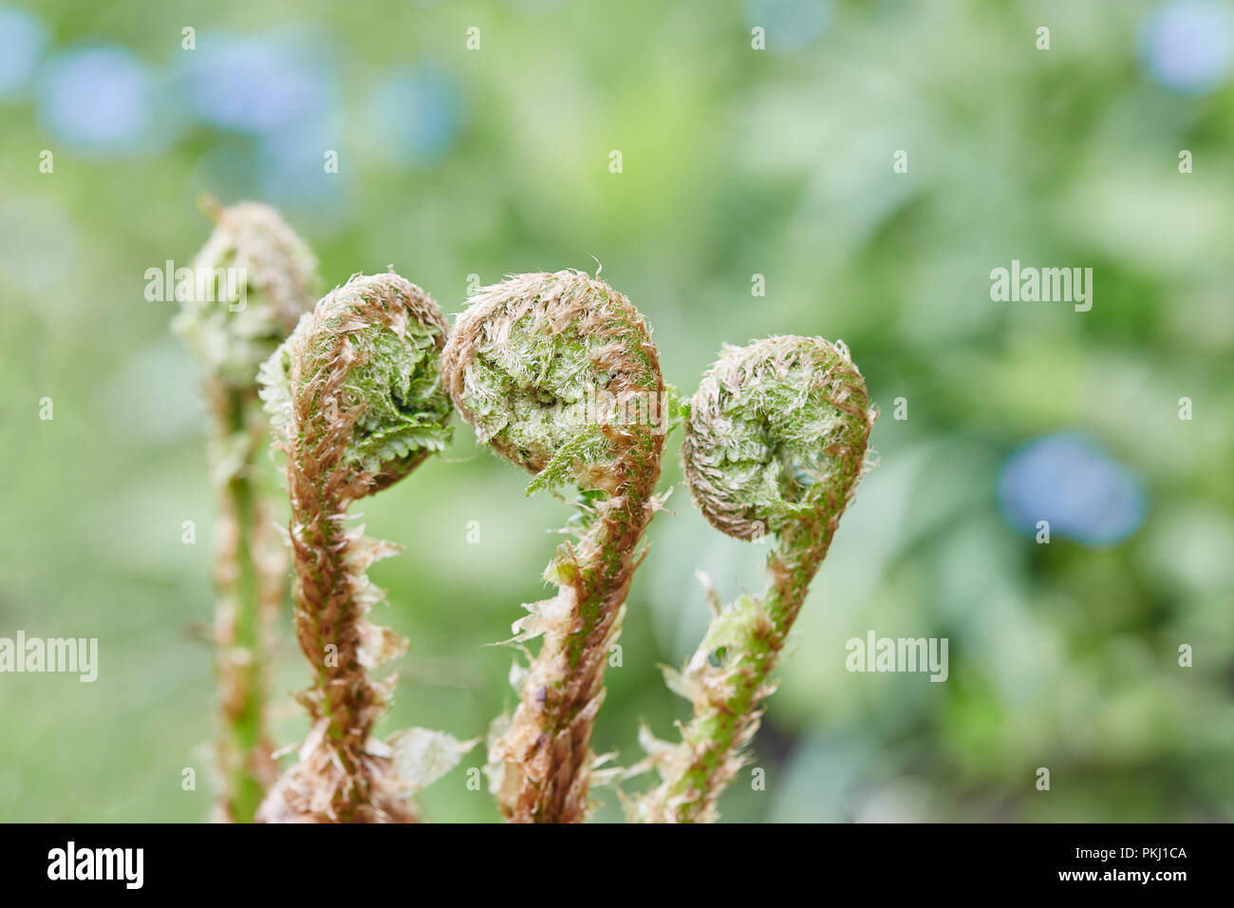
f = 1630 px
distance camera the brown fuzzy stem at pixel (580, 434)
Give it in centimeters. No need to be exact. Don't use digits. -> Twenty-six centimetres.
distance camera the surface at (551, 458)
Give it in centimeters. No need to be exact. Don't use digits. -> Twenty-seven centimetres.
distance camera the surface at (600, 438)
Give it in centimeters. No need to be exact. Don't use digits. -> Twenty-six centimetres.
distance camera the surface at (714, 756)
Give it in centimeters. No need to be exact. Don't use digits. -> Twenty-nine centimetres.
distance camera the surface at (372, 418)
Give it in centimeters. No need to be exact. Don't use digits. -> Twenty-eight centimetres.
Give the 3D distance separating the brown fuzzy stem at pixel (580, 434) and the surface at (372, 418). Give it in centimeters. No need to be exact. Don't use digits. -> Four centimetres.
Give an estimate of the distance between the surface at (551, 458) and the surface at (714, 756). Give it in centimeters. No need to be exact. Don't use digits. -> Six centimetres.
